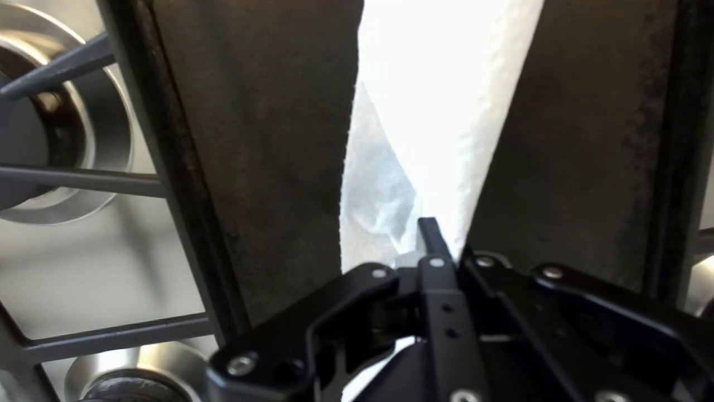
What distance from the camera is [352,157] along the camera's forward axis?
16.2 cm

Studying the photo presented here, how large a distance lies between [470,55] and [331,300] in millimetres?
86

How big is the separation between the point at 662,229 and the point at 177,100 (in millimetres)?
214

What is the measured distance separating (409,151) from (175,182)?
0.300 feet

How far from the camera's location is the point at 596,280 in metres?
0.117

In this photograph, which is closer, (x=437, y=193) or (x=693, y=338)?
(x=693, y=338)

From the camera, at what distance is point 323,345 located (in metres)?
0.097

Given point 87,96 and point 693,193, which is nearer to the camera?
point 693,193

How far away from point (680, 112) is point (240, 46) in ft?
0.571

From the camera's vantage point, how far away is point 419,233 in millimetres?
156

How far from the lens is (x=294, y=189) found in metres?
0.172

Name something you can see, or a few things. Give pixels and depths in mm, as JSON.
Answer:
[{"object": "burner", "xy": [105, 134], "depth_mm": 248}]

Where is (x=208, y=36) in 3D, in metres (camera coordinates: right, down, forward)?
(-0.055, -0.060, 0.149)

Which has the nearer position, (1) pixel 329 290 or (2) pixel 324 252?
(1) pixel 329 290

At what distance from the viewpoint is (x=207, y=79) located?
15.4 cm

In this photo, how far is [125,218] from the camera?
0.916 feet

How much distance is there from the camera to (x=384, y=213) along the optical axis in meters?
0.166

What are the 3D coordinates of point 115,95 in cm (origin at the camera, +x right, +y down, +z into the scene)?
(-14.5, -6.4, 24.3)
